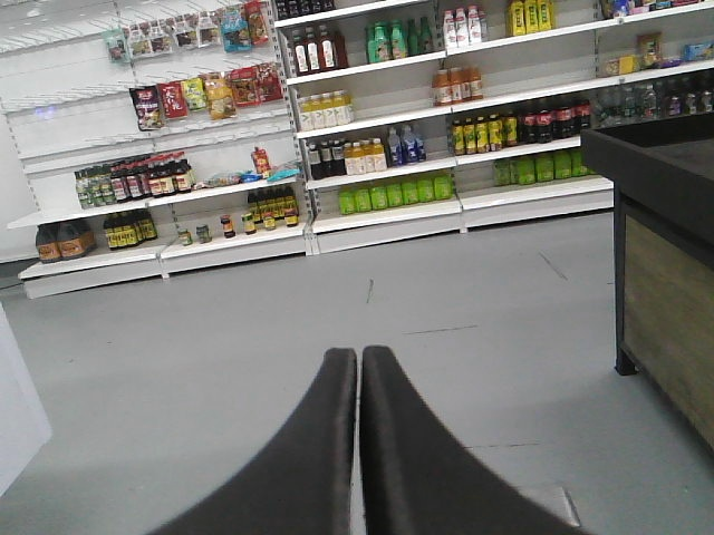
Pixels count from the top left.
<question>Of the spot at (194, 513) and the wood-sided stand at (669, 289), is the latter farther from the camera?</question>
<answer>yes</answer>
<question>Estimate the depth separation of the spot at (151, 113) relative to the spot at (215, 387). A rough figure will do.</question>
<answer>141 cm</answer>
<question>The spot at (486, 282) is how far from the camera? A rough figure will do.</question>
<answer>251 cm</answer>
